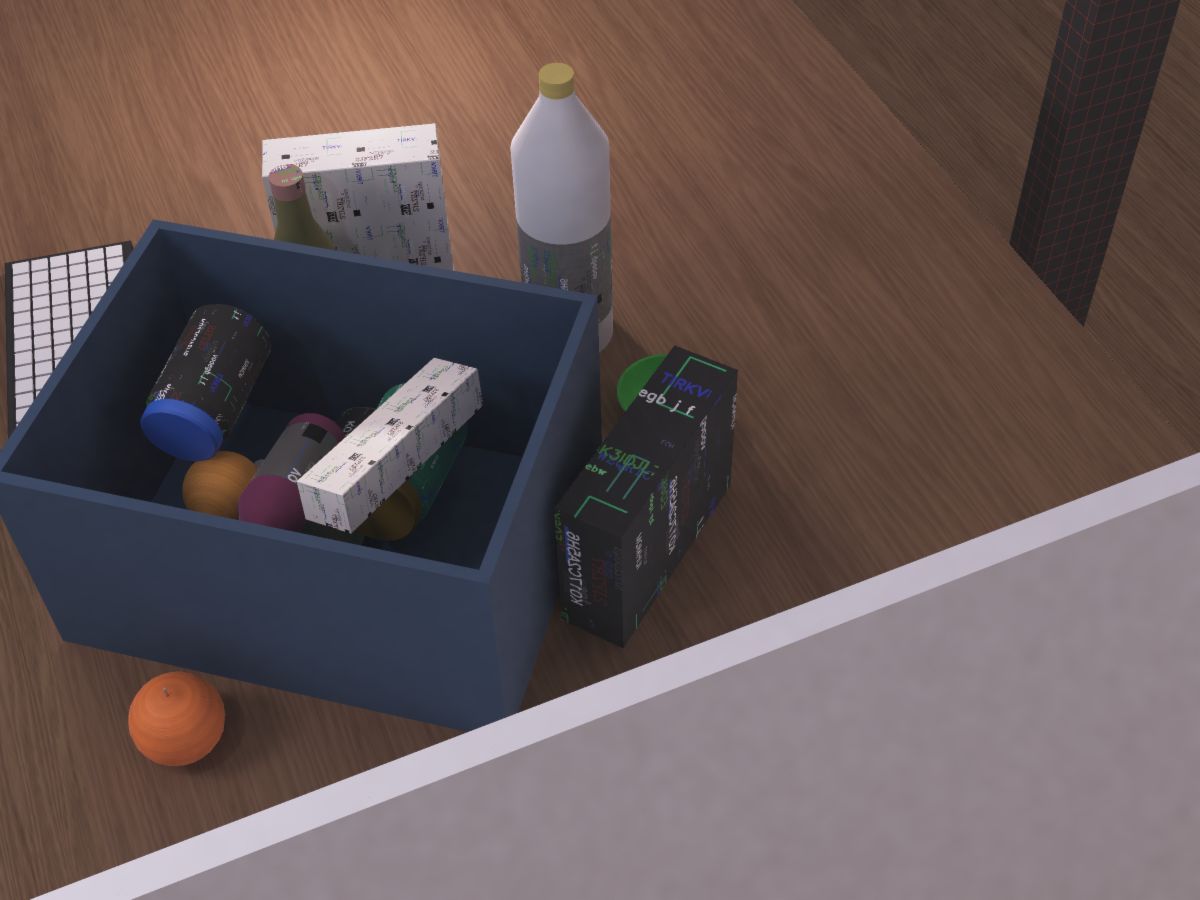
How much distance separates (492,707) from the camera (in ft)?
4.17

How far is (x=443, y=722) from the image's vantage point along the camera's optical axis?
131.2 centimetres

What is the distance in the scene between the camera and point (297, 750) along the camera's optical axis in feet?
4.28

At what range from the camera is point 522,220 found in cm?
146.5

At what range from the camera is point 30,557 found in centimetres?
128.4

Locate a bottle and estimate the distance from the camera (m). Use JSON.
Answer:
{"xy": [564, 195], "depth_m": 1.417}

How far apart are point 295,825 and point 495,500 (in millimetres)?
680

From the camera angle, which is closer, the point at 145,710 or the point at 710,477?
the point at 145,710

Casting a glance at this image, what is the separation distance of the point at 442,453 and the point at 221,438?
18.4 cm

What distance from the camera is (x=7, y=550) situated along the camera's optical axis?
2.61 m

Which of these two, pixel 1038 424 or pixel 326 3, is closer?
pixel 1038 424

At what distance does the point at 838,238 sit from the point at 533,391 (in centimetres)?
44.0

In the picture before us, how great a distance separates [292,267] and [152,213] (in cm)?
42.6

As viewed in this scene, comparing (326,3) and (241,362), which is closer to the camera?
(241,362)

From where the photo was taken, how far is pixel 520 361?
4.584 feet

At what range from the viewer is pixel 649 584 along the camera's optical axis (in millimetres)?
1359

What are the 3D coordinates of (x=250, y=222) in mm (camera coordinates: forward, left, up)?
(1722, 374, 244)

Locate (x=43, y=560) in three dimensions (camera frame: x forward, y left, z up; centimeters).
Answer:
(128.2, 44.4, -8.8)
